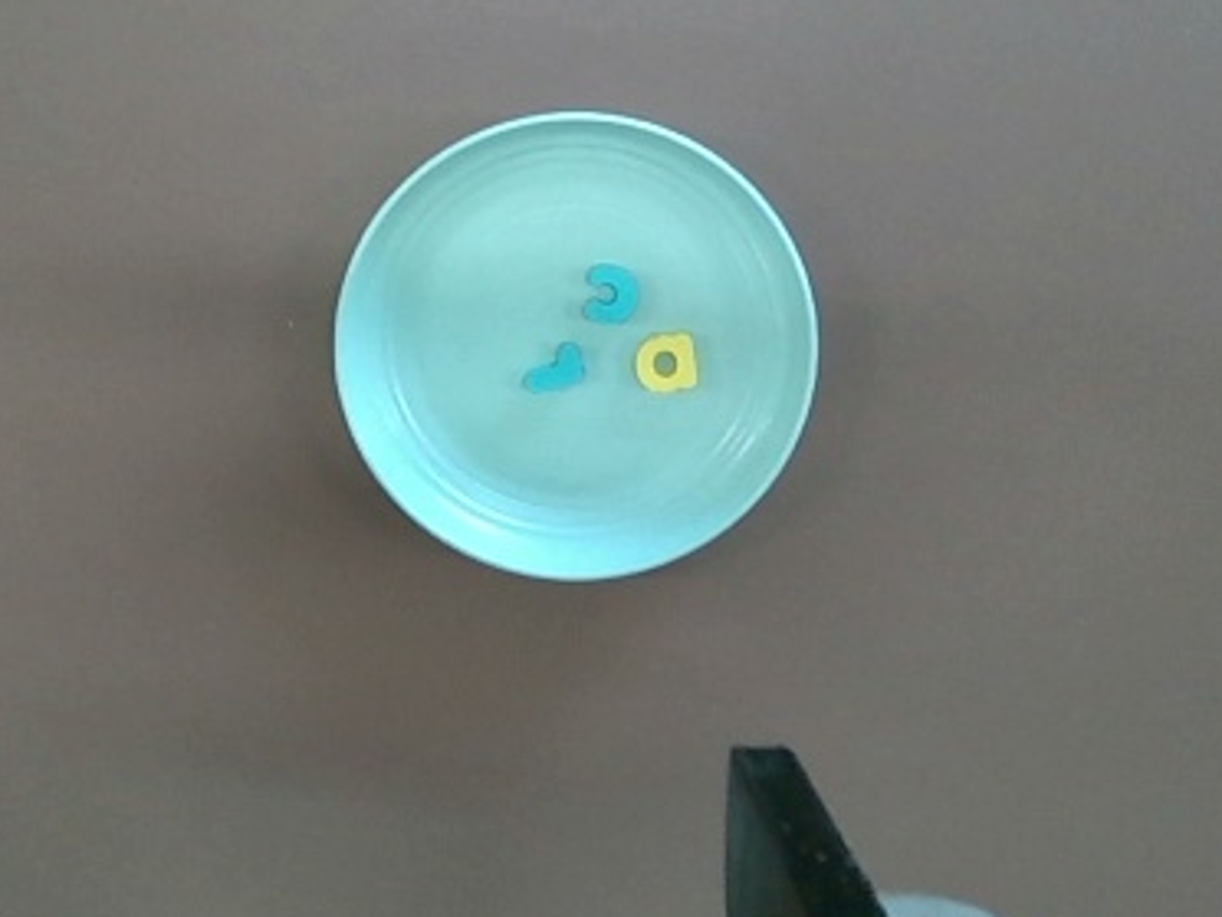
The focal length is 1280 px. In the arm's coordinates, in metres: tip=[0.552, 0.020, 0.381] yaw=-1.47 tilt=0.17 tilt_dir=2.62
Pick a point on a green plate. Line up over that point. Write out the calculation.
Green plate: pixel (428, 474)
Spot straight below the gripper: (503, 235)
Gap right in the image ~ -0.032 m
Gap up in the image ~ -0.102 m
Image right, in the arm's axes = (cos(yaw), sin(yaw)) = (cos(-1.47), sin(-1.47)) = (0.101, -0.995)
Image up, in the arm's axes = (-sin(yaw), cos(yaw)) = (0.995, 0.101)
Move = gap right * image right + gap up * image up = -0.032 * (0.101, -0.995) + (-0.102) * (0.995, 0.101) = (-0.105, 0.022) m
Target = tip + move = (0.552, 0.020) + (-0.105, 0.022) = (0.447, 0.042) m
Distance to move = sqrt((-0.105)**2 + 0.022**2) = 0.107 m
Lined up to begin with (within 0.02 m)? 0.107 >= 0.02, so no
